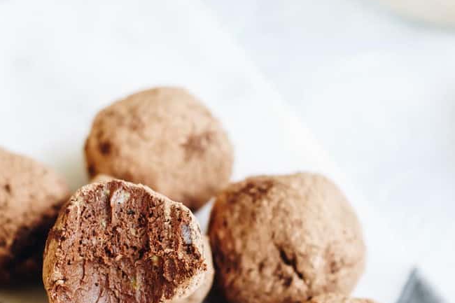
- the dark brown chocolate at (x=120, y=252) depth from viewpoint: 0.261 metres
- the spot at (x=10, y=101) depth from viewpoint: 0.325 metres
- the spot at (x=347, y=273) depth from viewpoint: 0.283 metres
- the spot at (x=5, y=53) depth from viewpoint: 0.334 metres
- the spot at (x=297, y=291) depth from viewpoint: 0.280 metres
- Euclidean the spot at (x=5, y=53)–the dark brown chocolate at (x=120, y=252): 0.088 metres
